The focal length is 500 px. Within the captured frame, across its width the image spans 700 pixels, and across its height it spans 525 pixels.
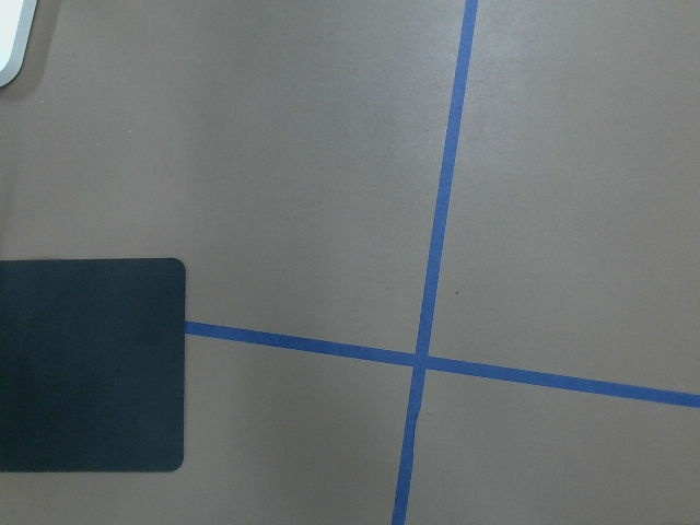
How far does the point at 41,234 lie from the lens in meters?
0.407

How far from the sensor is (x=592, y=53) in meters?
0.415

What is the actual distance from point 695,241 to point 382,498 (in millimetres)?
320

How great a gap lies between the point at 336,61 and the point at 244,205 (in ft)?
0.460

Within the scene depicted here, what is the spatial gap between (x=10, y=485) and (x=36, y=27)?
0.371 metres

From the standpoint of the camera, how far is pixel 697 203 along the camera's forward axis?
40.5 centimetres

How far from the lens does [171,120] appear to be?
0.413 metres

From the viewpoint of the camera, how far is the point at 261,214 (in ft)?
1.333

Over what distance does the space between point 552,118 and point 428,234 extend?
140mm

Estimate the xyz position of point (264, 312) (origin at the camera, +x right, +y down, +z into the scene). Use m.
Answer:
(-0.068, 0.041, 0.400)

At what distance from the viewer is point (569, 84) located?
413 millimetres

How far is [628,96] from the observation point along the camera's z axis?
16.20 inches

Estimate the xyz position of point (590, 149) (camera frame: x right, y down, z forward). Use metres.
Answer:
(0.194, -0.090, 0.408)

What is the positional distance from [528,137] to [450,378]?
8.06 inches

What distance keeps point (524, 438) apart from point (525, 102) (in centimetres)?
26.8

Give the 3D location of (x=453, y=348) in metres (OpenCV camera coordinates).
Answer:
(0.081, 0.069, 0.397)

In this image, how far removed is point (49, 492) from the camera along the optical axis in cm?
39.0

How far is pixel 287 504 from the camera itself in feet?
1.273
